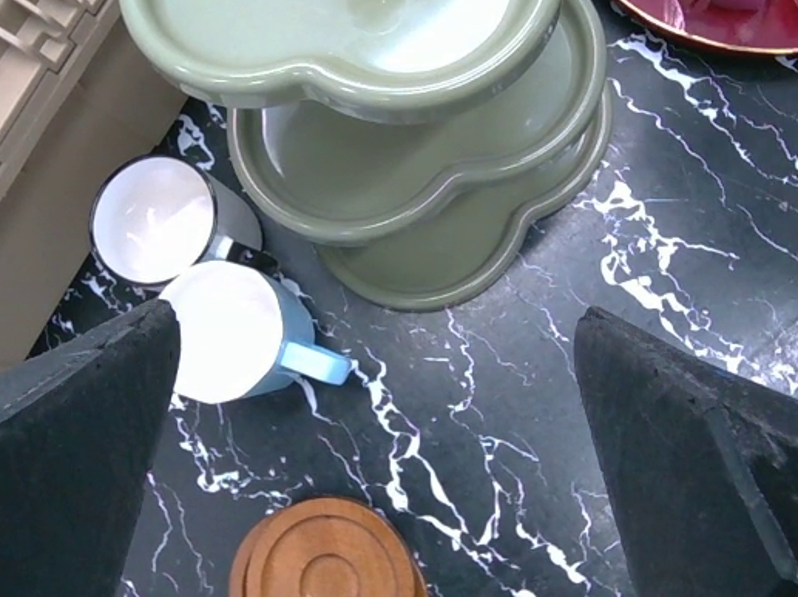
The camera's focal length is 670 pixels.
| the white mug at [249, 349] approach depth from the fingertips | 4.4 inches |
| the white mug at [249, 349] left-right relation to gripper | left |
